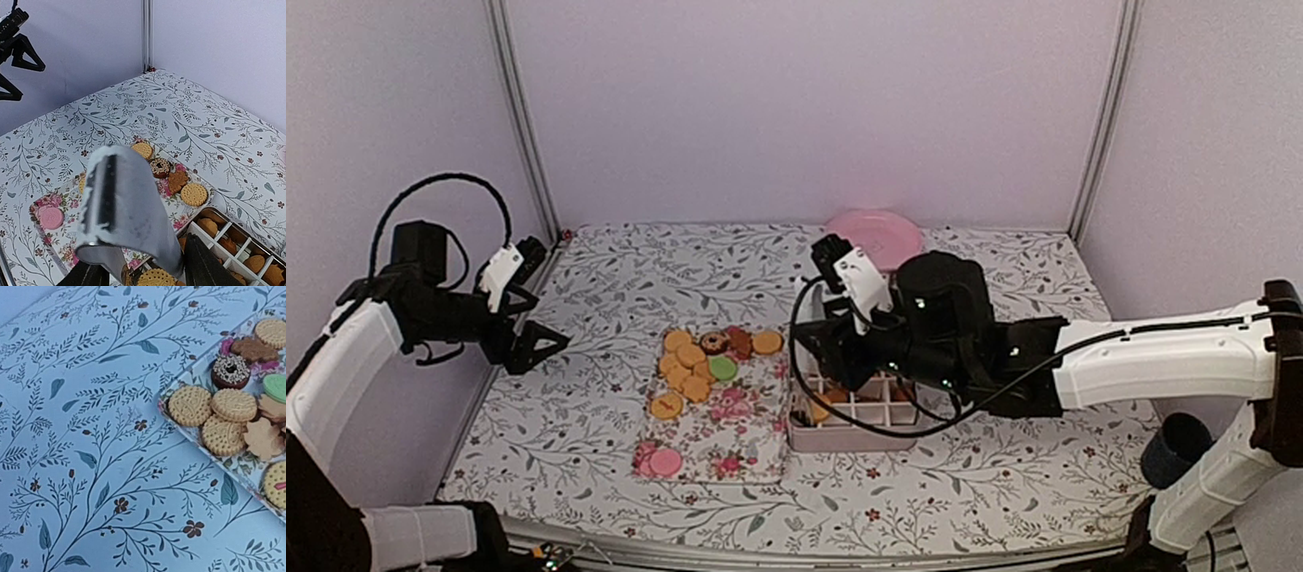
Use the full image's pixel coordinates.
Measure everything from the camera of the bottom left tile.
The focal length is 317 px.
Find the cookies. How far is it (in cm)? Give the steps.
Pixel: (234, 405)
Opposite edges: (211, 406), (256, 406)
Size in the image = 256 - 211 = 45 px
Actual size ~ 4.6 cm
Depth = focal length * actual size / size in the image = 317 * 4.6 / 45 = 32.4 cm
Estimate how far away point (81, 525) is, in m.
0.299
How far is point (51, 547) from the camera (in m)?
0.291
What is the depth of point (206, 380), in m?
0.355
